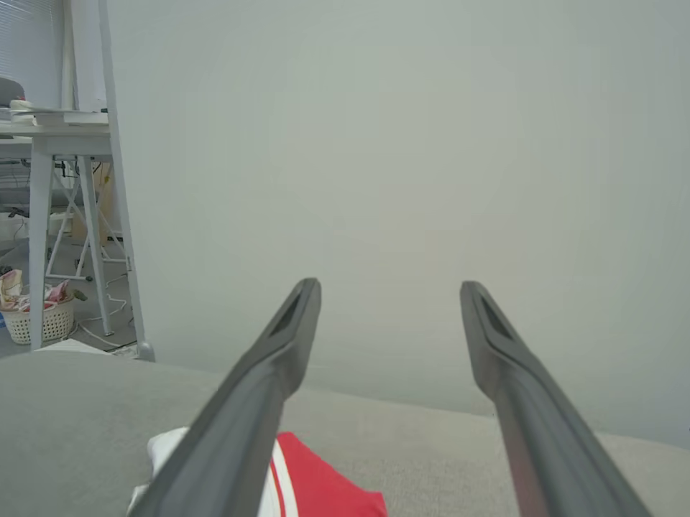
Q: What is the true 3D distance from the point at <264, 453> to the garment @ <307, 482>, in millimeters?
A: Around 251 mm.
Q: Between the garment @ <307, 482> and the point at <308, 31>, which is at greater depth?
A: The point at <308, 31>.
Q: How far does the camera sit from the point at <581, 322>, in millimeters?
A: Around 537 mm.
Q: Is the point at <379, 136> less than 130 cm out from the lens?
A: Yes.
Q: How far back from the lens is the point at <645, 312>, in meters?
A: Around 0.501 m.
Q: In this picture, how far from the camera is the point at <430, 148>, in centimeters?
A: Around 55.5 cm.
